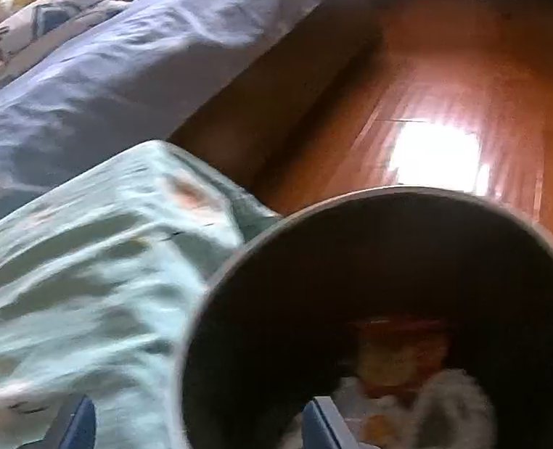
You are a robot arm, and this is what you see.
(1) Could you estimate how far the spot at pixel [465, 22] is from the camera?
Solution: about 1661 millimetres
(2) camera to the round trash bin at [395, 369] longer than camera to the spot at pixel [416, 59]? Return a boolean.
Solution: false
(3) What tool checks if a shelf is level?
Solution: A spirit level
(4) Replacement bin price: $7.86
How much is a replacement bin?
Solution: A replacement bin costs $7.86.
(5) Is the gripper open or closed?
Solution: The gripper is open.
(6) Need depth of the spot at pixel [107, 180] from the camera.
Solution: about 363 millimetres
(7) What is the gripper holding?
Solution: Nothing that can be seen
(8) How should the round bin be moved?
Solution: Grip it firmly by the rim and keep it upright so the contents don't spill.
